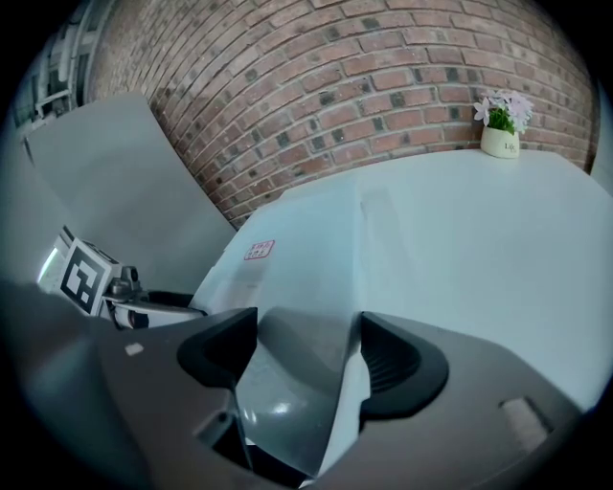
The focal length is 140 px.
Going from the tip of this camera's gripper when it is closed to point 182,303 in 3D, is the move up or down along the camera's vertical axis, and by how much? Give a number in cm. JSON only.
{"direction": "down", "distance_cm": 4.6}

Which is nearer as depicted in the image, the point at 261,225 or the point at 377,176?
the point at 261,225

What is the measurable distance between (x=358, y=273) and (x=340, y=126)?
0.438 meters

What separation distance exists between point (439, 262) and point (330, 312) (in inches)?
6.29

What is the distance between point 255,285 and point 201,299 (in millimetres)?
84

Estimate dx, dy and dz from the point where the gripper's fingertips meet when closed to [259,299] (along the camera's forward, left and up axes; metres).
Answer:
(0.002, 0.032, 0.007)

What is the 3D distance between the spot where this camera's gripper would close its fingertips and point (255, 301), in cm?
3.6

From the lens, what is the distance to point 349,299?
0.082 metres

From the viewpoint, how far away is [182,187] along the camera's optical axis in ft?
1.466

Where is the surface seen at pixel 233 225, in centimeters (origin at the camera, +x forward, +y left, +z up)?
(76.3, 42.4, 9.6)

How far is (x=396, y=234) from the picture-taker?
19.9cm

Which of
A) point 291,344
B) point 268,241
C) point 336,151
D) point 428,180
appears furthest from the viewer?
point 336,151

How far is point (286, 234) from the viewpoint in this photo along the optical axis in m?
0.141

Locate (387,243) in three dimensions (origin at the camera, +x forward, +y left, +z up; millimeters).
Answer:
(196, -117, -2)

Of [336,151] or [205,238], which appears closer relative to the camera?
[336,151]

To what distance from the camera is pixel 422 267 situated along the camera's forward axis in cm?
14.8

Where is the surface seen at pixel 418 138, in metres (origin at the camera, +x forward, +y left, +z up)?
(0.305, -0.321, 0.304)

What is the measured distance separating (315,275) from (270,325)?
1.93 inches

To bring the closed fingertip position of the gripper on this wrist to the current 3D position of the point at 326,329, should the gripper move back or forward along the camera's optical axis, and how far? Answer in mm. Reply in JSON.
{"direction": "back", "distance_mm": 31}

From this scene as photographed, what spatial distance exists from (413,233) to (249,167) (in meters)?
0.560

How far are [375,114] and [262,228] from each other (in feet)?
1.412

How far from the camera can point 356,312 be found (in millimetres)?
78

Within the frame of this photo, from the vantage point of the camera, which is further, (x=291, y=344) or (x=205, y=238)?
(x=205, y=238)

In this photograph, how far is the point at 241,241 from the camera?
17.7cm

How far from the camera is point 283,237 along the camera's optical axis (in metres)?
0.141

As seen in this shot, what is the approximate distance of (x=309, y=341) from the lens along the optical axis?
0.075m

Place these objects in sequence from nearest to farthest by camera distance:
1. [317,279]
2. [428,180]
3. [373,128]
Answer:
[317,279], [428,180], [373,128]
